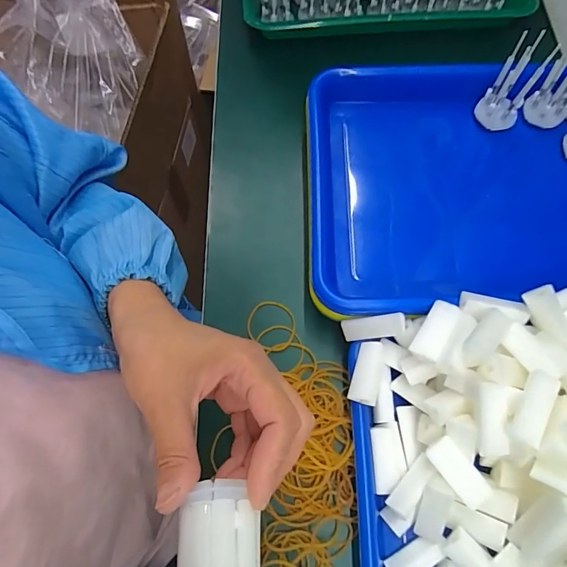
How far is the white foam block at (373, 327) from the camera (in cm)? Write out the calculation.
Edges: (342, 333), (405, 325)
True span ≈ 4.8 cm
Span in the image = √((405 - 342)² + (333 - 325)²) = 64 px
Focal length ≈ 390 px
Depth = focal length · true span / span in the image = 390 · 4.8 / 64 = 29.2 cm
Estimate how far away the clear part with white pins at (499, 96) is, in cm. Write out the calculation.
Edges: (545, 32), (482, 128)
True span ≈ 10.4 cm
Span in the image = √((545 - 482)² + (128 - 32)²) = 115 px
Depth = focal length · true span / span in the image = 390 · 10.4 / 115 = 35.3 cm
